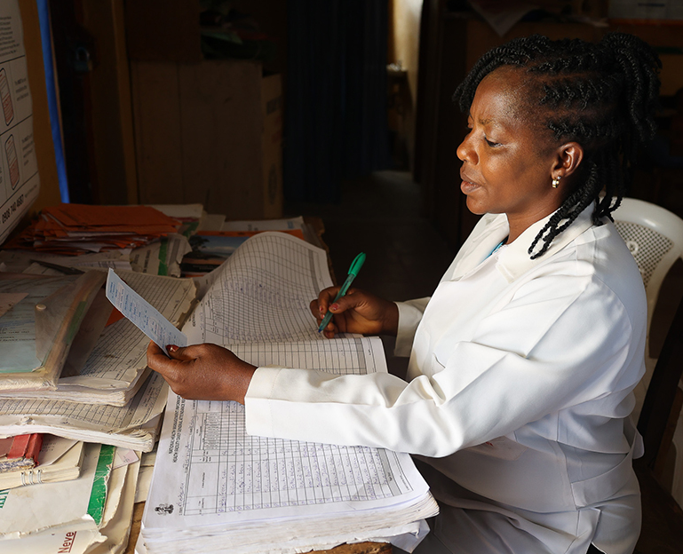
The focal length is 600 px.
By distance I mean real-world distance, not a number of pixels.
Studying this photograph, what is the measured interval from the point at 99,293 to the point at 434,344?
22.8 inches

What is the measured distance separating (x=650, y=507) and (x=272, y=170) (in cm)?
239

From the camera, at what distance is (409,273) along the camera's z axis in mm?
3775

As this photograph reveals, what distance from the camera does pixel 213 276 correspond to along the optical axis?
126 cm

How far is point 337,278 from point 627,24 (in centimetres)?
302

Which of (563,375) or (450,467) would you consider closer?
(563,375)

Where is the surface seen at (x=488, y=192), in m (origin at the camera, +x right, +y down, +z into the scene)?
(0.23, -0.13, 0.93)

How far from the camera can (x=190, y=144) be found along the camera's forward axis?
9.33 feet

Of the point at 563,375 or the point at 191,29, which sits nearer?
the point at 563,375

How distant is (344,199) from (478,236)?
4.30 meters

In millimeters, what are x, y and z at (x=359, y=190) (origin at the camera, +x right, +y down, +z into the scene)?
(171, -834, 5800)

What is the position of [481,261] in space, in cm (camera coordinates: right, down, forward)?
(27, -3, 115)

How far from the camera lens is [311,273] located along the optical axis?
1.34m

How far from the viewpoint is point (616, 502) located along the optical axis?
37.6 inches

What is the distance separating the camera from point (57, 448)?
736 mm

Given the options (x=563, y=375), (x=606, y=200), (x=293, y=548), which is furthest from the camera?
(x=606, y=200)

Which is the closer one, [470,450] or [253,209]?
[470,450]

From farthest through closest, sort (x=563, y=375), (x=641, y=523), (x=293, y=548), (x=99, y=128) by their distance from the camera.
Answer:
(x=99, y=128) → (x=641, y=523) → (x=563, y=375) → (x=293, y=548)

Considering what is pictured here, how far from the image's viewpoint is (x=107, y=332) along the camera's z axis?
0.95 metres

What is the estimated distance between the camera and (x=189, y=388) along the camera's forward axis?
2.60 ft

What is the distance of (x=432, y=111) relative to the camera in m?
4.58

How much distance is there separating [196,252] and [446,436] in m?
0.92

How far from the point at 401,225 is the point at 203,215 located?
3.09m
